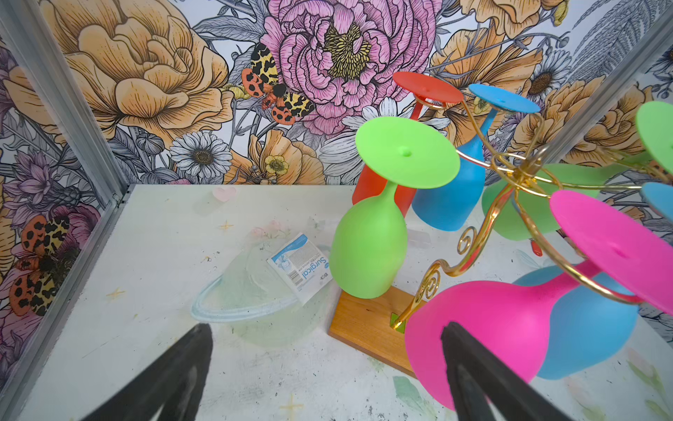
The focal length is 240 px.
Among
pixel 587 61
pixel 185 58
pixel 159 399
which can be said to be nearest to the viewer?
pixel 159 399

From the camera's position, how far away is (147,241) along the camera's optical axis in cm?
44.1

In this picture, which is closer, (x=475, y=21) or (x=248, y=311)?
(x=248, y=311)

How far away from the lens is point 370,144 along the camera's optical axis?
0.169 metres

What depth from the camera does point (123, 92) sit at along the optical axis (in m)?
0.420

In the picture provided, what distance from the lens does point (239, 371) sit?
0.343 metres

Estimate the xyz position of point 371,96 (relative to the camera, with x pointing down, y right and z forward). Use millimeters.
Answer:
(-242, 78, 532)

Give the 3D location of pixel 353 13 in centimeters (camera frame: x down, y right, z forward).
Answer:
(-33.4, 3.0, 42.1)

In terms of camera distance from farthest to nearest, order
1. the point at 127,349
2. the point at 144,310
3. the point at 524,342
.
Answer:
the point at 144,310 → the point at 127,349 → the point at 524,342

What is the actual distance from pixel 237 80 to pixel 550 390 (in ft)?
2.491

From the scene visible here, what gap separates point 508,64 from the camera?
1.815 ft

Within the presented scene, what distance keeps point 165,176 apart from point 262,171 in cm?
22.4

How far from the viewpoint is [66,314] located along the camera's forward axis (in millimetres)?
344

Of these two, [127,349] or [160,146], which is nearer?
[127,349]

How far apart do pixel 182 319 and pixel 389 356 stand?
33.0 cm

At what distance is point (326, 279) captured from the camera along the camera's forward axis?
1.503ft

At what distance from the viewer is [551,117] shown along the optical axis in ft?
2.278

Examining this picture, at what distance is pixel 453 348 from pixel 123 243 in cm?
55.4

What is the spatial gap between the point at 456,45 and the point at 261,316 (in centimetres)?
62.7

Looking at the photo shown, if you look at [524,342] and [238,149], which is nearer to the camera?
[524,342]

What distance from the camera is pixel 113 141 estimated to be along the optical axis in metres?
0.473

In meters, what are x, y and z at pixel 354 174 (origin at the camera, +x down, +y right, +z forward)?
(-0.097, 0.050, 0.672)

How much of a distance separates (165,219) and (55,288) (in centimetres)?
18.6
